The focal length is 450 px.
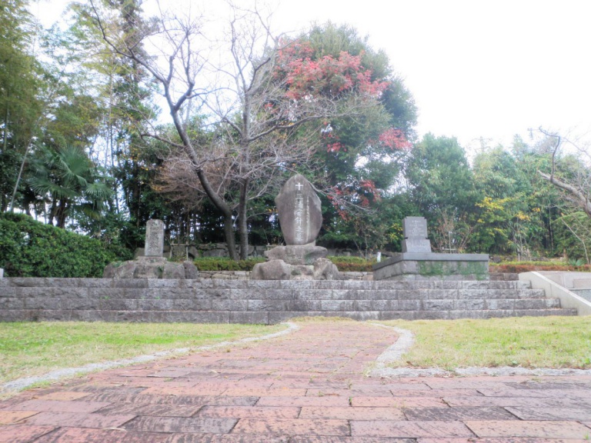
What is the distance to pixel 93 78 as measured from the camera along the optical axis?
16656 mm

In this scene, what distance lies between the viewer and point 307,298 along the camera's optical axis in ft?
28.5

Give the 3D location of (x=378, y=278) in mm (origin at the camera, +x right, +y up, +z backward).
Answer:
(2701, -1855, -14445)

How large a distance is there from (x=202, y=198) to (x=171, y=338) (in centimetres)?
1321

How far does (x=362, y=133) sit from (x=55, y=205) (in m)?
11.9

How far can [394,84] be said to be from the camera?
2022 cm

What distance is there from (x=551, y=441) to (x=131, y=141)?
18602 millimetres

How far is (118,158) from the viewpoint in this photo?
18188 millimetres

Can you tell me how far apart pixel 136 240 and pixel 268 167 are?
6.50 meters

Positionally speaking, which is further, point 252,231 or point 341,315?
point 252,231

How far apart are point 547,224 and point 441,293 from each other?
734 inches

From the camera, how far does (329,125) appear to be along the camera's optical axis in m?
18.6

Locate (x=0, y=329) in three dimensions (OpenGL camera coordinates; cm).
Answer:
(-416, -152, -629)

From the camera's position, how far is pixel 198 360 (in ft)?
11.3

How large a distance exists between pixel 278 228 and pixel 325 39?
27.9 ft

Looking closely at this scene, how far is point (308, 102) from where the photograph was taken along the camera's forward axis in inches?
627

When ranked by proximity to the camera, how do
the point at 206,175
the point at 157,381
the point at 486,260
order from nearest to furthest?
the point at 157,381, the point at 486,260, the point at 206,175

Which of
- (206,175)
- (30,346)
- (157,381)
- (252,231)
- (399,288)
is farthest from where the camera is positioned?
(252,231)

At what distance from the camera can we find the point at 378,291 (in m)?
9.18

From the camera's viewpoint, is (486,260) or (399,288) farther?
(486,260)

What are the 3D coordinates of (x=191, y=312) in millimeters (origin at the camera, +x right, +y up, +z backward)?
(-1795, -1582, -7746)

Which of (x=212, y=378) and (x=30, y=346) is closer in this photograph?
(x=212, y=378)

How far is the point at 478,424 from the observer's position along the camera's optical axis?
5.11 ft
